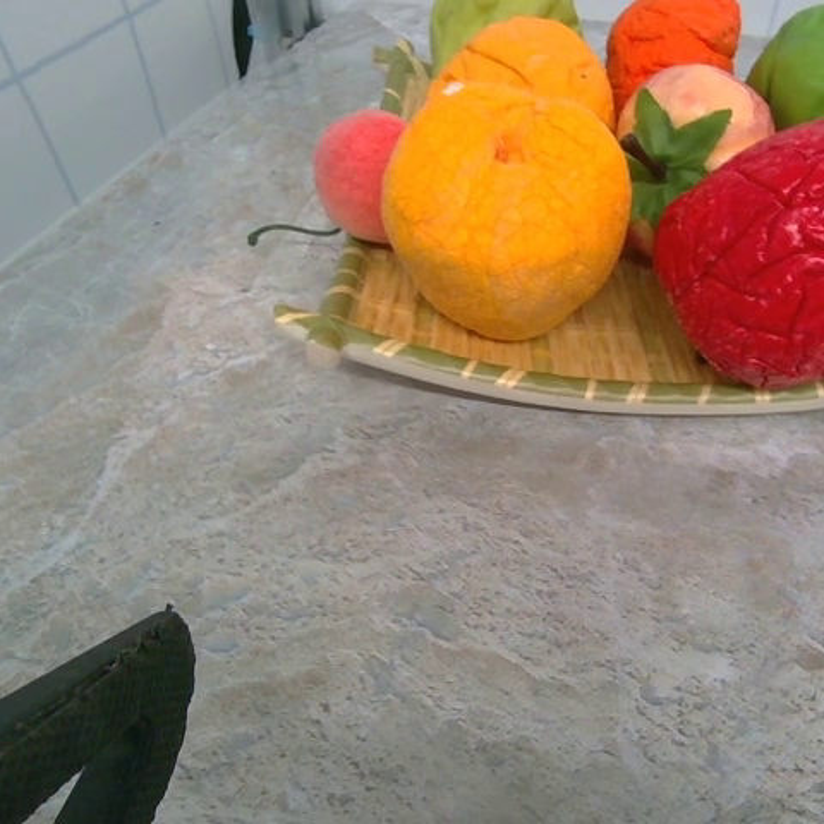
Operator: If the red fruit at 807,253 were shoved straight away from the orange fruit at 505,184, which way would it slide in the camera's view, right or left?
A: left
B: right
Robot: B
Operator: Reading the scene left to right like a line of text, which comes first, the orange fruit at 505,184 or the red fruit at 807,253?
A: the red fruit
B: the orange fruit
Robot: B
